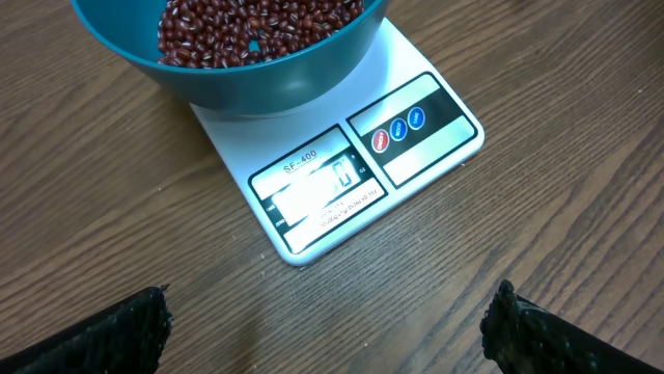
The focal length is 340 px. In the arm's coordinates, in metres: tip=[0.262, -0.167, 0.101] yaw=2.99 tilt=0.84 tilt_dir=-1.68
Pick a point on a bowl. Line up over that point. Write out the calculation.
Bowl: at (266, 87)
Where the gripper would land: (340, 316)
Offset right in the image ≈ -0.031 m
Offset up in the image ≈ 0.095 m
Image right, in the arm's axes = (cos(yaw), sin(yaw)) = (cos(2.99), sin(2.99)) = (-0.989, 0.151)
Image up, in the arm's axes = (-sin(yaw), cos(yaw)) = (-0.151, -0.989)
Move = offset right × image right + offset up × image up = -0.031 × (-0.989, 0.151) + 0.095 × (-0.151, -0.989) = (0.016, -0.099) m
Goal = tip + move = (0.262, -0.167) + (0.016, -0.099) = (0.278, -0.266) m
Length of the move = √(0.016² + (-0.099)²) = 0.100 m
Already lined up (within 0.02 m)? 0.100 ≥ 0.02, so no
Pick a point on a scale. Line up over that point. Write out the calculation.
Scale: at (328, 160)
Where the gripper would land: (340, 316)
Offset right in the image ≈ -0.006 m
Offset up in the image ≈ 0.091 m
Image right, in the arm's axes = (cos(yaw), sin(yaw)) = (cos(2.99), sin(2.99)) = (-0.989, 0.151)
Image up, in the arm's axes = (-sin(yaw), cos(yaw)) = (-0.151, -0.989)
Move = offset right × image right + offset up × image up = -0.006 × (-0.989, 0.151) + 0.091 × (-0.151, -0.989) = (-0.008, -0.091) m
Goal = tip + move = (0.262, -0.167) + (-0.008, -0.091) = (0.254, -0.258) m
Length of the move = √((-0.008)² + (-0.091)²) = 0.091 m
Already lined up (within 0.02 m)? 0.091 ≥ 0.02, so no
